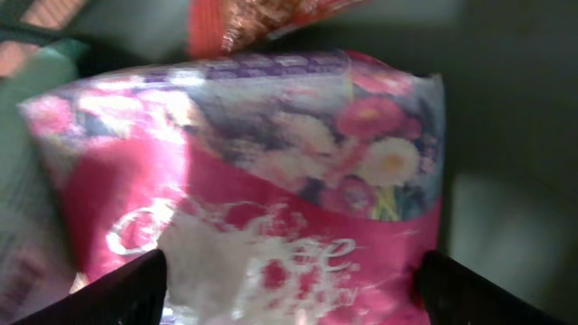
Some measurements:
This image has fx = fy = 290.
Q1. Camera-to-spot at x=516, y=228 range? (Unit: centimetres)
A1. 12.5 cm

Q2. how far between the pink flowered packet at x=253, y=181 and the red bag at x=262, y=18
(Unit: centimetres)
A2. 5.5 cm

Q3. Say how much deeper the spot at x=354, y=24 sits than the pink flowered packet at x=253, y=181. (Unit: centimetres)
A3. 2.5 cm

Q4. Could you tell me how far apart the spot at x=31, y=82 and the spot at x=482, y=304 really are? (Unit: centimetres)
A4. 15.4 cm

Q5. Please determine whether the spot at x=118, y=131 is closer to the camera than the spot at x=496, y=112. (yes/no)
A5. yes

